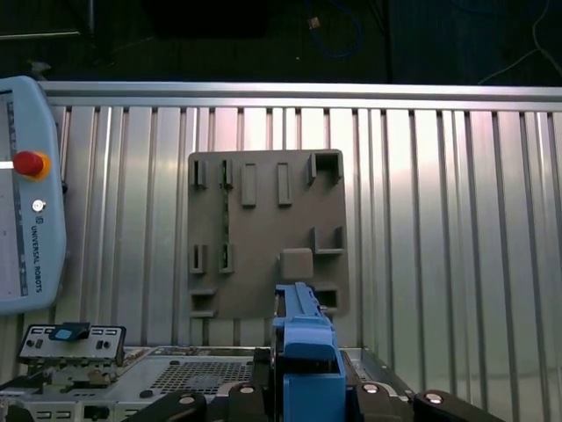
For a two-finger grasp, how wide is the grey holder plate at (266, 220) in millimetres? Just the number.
199
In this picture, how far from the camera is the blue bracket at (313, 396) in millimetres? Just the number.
110
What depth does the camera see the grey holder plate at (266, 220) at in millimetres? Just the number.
453
